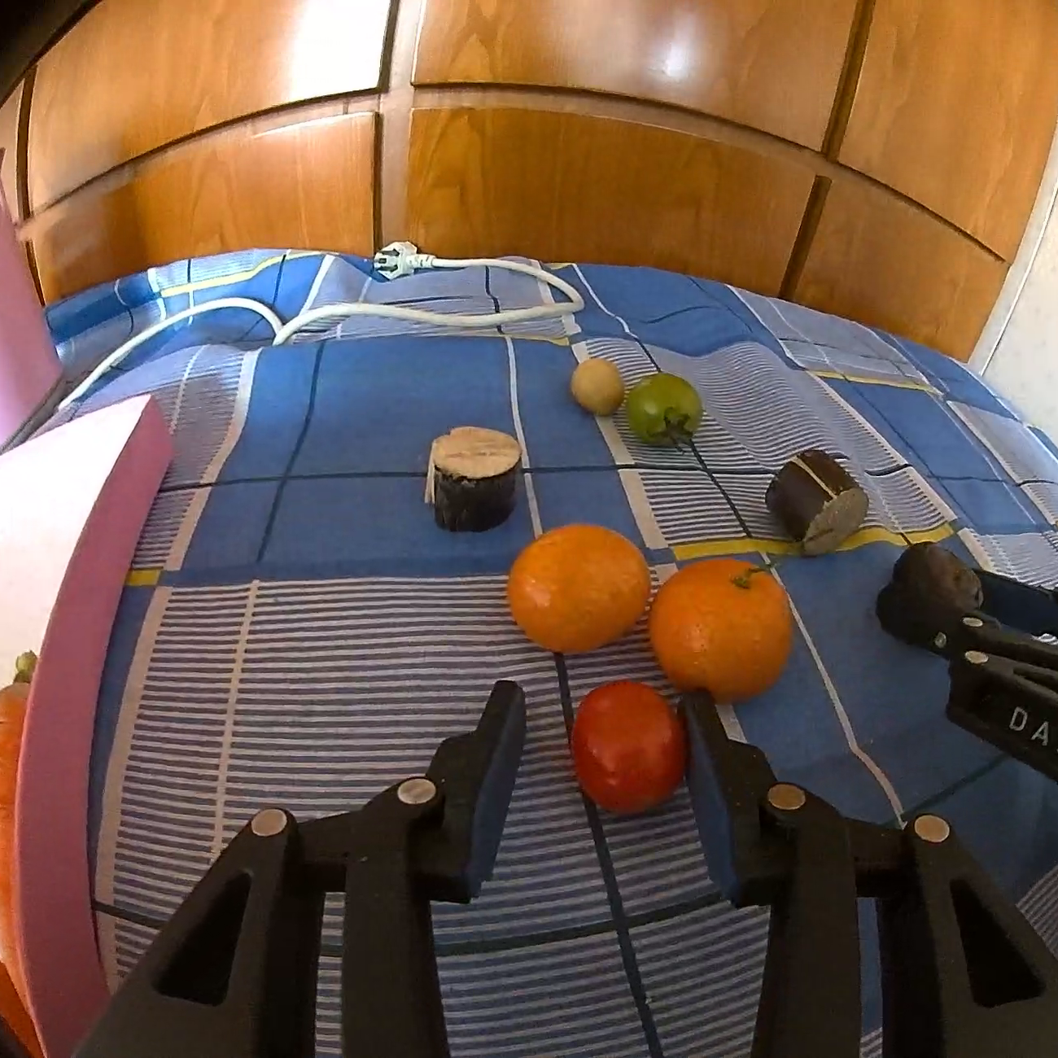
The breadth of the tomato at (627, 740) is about 2.5 cm.
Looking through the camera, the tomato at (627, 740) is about 9.9 cm away.
